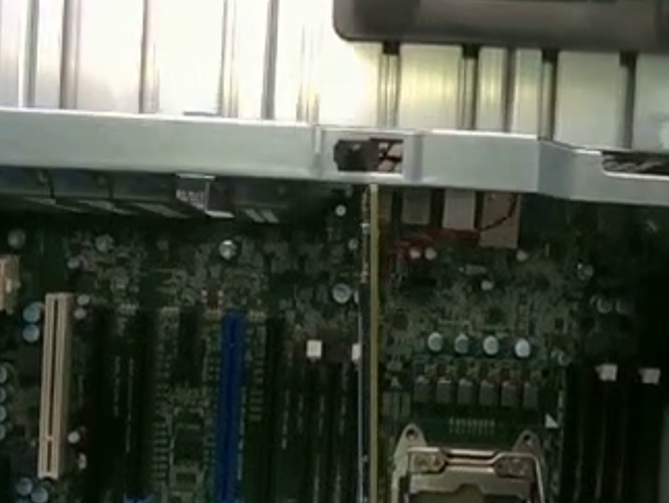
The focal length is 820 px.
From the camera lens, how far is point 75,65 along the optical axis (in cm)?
40.4

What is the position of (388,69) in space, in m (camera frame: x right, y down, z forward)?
(0.027, -0.090, 0.409)

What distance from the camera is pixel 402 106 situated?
1.342ft

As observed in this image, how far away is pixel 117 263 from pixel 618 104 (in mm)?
259

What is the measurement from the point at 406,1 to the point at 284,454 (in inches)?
8.62

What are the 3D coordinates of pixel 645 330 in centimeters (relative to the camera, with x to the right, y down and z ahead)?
(14.8, 3.8, 39.0)

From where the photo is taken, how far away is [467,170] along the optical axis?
0.24 m

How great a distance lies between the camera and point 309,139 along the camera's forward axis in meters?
0.24

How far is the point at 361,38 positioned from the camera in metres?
0.41

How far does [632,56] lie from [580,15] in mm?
35

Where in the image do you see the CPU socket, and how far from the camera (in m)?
[464, 501], 0.384 m

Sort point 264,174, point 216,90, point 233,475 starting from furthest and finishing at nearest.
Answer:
1. point 216,90
2. point 233,475
3. point 264,174

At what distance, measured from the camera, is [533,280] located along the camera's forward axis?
0.39 meters

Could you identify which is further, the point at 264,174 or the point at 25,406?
the point at 25,406

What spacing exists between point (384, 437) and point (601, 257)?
0.14 meters

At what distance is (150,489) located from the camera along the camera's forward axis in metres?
0.38

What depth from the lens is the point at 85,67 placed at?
40.4cm

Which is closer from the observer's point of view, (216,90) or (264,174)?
(264,174)

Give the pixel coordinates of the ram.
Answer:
(373, 388)
